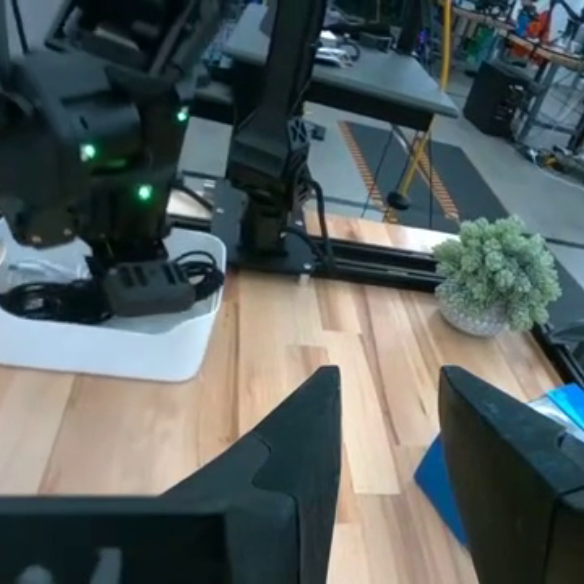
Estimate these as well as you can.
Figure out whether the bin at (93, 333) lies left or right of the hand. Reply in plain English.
Relative to the gripper, the bin at (93, 333) is on the left.
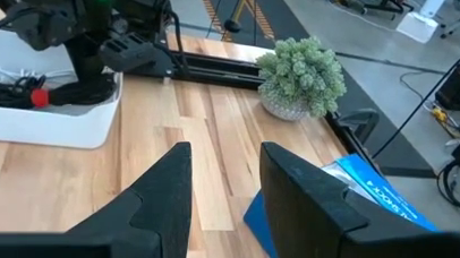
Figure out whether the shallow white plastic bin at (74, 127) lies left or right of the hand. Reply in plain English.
Relative to the gripper, the shallow white plastic bin at (74, 127) is on the left.
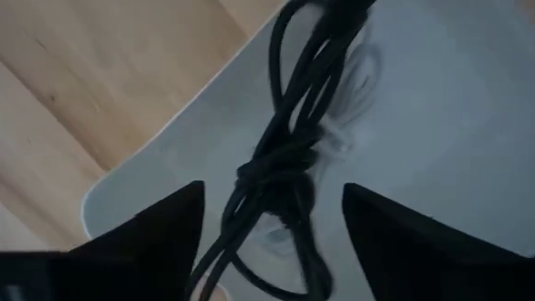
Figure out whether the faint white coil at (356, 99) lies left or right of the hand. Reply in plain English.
Relative to the gripper, the faint white coil at (356, 99) is on the right.
